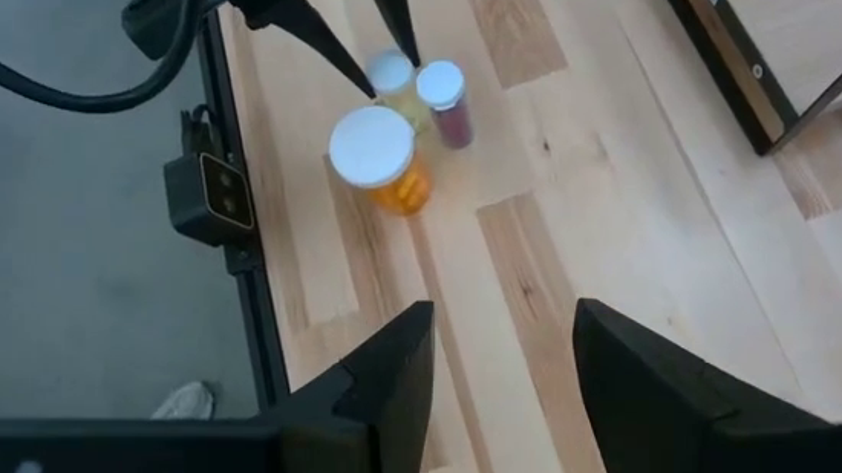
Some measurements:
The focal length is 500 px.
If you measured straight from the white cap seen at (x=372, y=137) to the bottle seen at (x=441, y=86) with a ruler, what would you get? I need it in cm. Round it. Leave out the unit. 5
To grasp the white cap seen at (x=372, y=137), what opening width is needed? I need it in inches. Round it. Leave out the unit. 2
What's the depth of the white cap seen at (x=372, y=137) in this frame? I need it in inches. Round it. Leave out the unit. 10
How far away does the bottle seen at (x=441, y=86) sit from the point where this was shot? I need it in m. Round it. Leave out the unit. 0.27
